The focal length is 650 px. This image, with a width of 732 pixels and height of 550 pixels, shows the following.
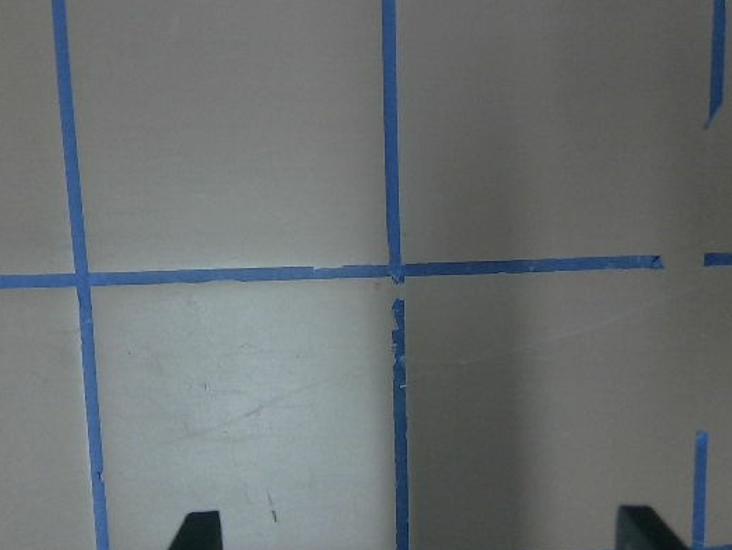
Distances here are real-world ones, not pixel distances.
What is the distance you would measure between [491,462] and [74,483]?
13.02 inches

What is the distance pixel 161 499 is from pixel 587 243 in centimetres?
38.9

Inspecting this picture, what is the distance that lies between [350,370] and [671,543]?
1.263 ft

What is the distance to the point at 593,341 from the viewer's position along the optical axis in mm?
501

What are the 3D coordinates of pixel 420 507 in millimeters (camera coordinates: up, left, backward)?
(-186, -43, -513)

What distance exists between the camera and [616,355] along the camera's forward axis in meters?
0.502

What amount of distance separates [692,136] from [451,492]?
329mm

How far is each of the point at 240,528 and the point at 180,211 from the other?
10.03 inches

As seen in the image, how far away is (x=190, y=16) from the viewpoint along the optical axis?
47.3 centimetres

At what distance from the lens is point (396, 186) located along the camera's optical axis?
0.488 meters

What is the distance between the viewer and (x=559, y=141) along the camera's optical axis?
19.10 inches

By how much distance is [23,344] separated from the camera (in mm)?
496

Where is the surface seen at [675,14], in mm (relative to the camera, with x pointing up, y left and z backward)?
(190, -226, -476)

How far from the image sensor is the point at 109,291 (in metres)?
0.493

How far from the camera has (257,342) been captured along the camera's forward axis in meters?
0.498

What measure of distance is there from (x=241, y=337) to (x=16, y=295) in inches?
6.87

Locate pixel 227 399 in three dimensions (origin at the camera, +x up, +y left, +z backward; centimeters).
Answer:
(-9.8, 10.8, -50.3)

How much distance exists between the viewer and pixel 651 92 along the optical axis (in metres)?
0.482
